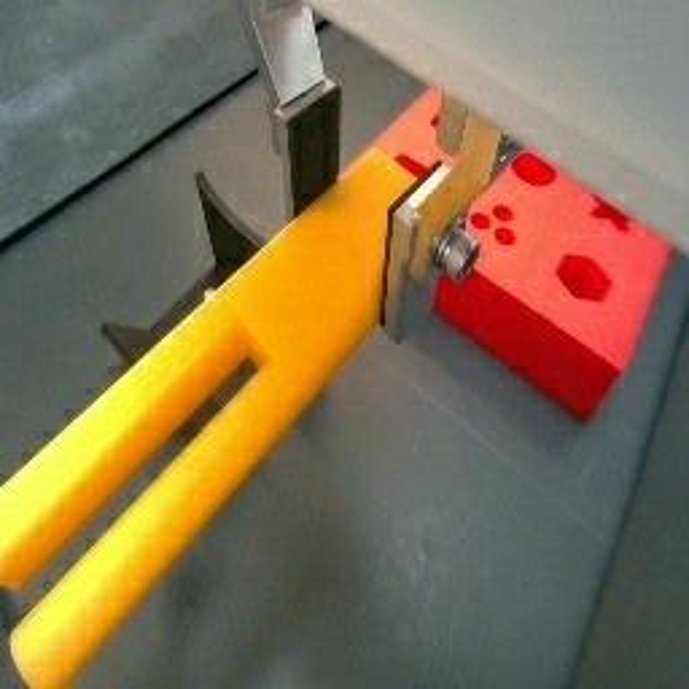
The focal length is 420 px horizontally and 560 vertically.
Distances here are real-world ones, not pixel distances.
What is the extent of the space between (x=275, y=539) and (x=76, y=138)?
36.8 cm

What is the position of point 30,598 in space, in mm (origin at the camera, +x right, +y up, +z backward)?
(-179, -112, -243)

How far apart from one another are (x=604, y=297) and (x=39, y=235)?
19.05 inches

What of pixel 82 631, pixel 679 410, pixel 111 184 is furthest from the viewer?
pixel 111 184

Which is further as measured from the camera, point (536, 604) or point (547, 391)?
point (547, 391)

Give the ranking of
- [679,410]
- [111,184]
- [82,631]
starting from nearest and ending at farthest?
[82,631]
[679,410]
[111,184]

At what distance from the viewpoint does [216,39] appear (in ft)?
1.646

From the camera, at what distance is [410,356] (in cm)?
32.3

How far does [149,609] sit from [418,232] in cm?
23.0

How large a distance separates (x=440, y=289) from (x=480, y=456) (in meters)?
0.101

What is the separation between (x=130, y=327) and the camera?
31.2 cm

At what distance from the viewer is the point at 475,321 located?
0.320 m

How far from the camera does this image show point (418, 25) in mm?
74

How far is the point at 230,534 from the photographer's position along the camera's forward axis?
0.861 feet

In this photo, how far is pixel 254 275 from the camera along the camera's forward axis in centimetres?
14.2

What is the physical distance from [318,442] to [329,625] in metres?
0.088

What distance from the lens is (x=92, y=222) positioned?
1.325ft

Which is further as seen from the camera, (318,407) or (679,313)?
(679,313)

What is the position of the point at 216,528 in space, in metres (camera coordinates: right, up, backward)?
(-0.076, -0.087, -0.264)

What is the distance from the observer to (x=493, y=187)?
33.8 centimetres

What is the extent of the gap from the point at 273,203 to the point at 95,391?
0.663ft

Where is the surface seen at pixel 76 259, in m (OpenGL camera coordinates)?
(-0.236, 0.058, -0.379)

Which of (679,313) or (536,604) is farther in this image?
(679,313)
